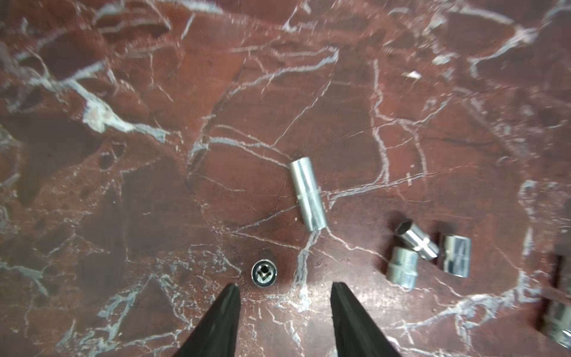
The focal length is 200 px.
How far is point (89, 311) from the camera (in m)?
0.143
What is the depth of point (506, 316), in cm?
15.1
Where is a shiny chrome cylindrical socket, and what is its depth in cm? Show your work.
Pixel: (308, 192)
Edges: (297, 197), (319, 191)
Apparent span = sqrt((319 - 297)^2 + (197 - 191)^2) = 23 px
Actual span ≈ 1.6 cm
Distance = focal length * actual span / apparent span = 200 * 1.6 / 23 = 13.9 cm
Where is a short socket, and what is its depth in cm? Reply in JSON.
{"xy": [401, 272], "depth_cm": 13.7}
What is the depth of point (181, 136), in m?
0.154
